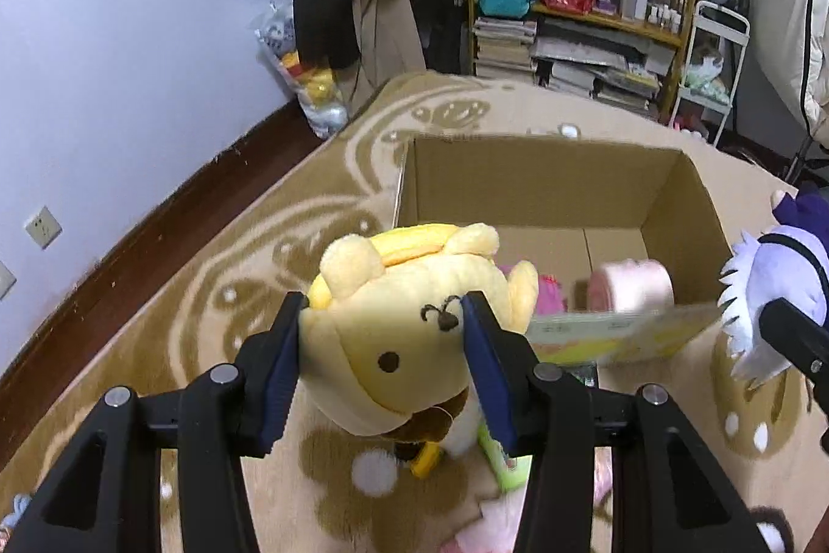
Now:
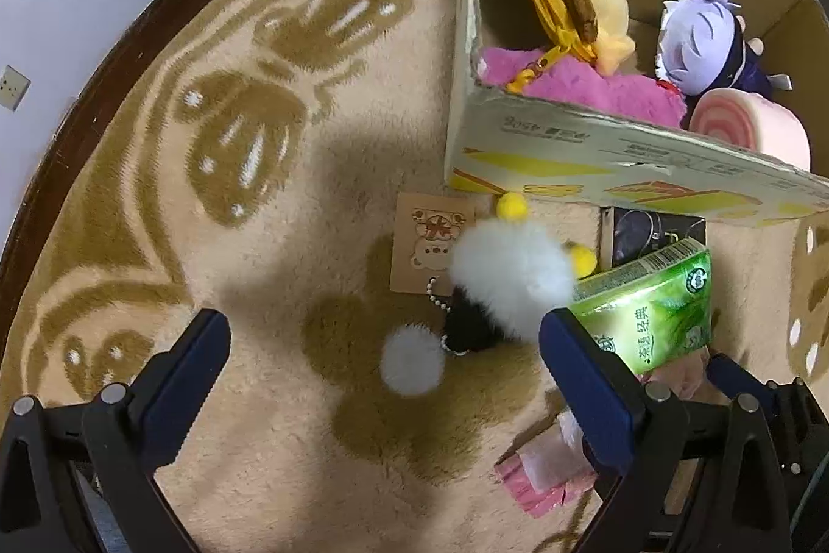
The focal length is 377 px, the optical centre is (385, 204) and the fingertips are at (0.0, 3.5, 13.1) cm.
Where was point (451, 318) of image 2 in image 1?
[399, 444]
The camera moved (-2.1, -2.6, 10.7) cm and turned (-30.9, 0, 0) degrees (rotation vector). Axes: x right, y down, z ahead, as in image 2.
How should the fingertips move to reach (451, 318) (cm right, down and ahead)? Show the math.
In image 1: (399, 444)
Lens distortion: too large to triangulate
Depth ≈ 15.7 cm
Right of the camera ≈ 2.9 cm
Down from the camera ≈ 4.9 cm
From the fingertips = (right, down, depth) − fingertips = (2.9, 4.9, 15.7) − (0.0, 3.5, 13.1) = (2.9, 1.4, 2.6) cm
Between the fingers? no
